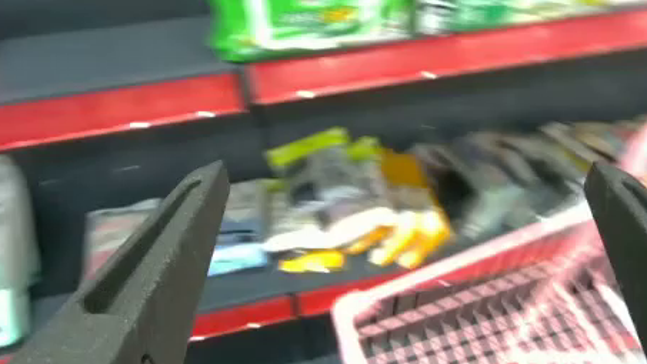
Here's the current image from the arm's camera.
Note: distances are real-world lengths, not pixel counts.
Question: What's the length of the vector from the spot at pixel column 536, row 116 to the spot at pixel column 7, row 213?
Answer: 1004 millimetres.

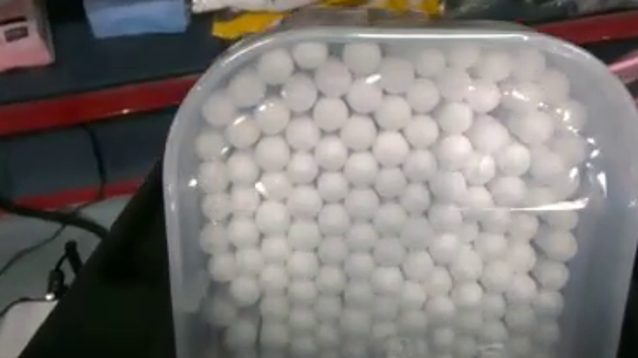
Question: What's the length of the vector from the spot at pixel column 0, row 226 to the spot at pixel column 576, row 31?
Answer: 1135 millimetres.

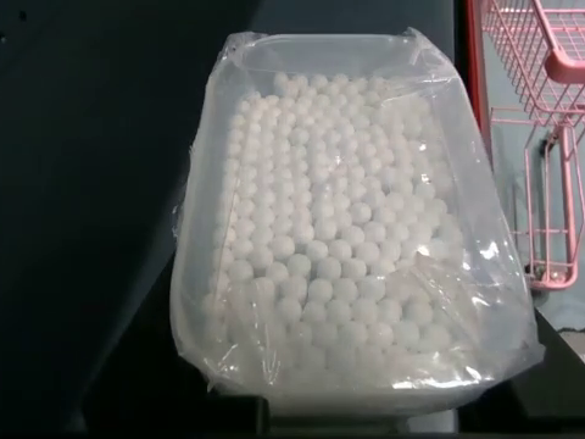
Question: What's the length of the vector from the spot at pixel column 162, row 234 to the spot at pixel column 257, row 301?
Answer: 123 millimetres.

